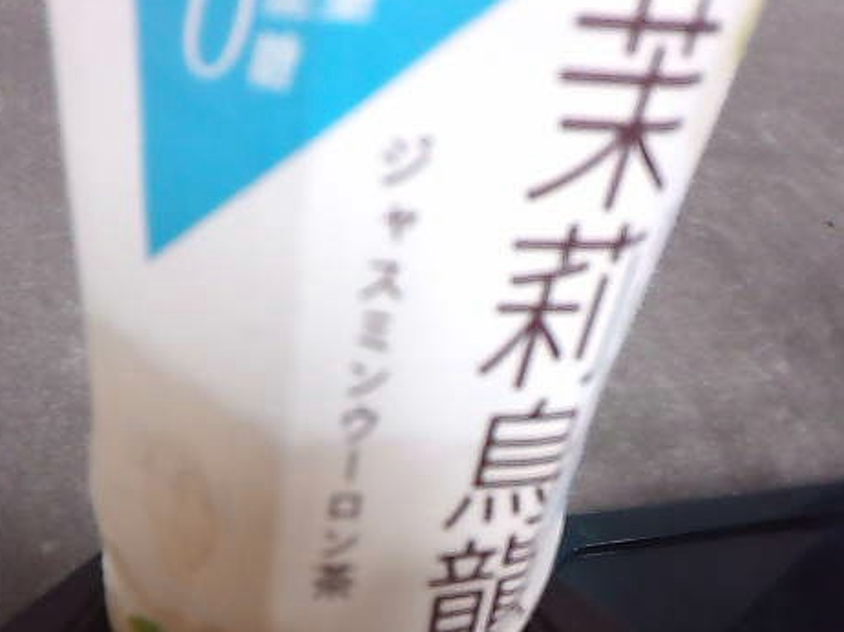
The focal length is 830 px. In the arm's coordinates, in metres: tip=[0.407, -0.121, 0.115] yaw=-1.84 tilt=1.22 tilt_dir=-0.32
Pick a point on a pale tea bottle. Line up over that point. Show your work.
Pale tea bottle: pixel (386, 340)
Going straight down, the gripper lands: below the image
Error right in the image: about -0.003 m
Error up in the image: about -0.023 m (measured parallel to the ground, though from here the point appears above the landing spot)
Image right, in the arm's axes = (cos(yaw), sin(yaw)) = (cos(-1.84), sin(-1.84)) = (-0.266, -0.964)
Image up, in the arm's axes = (-sin(yaw), cos(yaw)) = (0.964, -0.266)
Move = error right * image right + error up * image up = -0.003 * (-0.266, -0.964) + (-0.023) * (0.964, -0.266) = (-0.021, 0.009) m
New position = tip + move = (0.407, -0.121) + (-0.021, 0.009) = (0.386, -0.112) m
Length of the move = sqrt((-0.021)^2 + 0.009^2) = 0.023 m
Already lined up (within 0.02 m)? 0.023 >= 0.02, so no
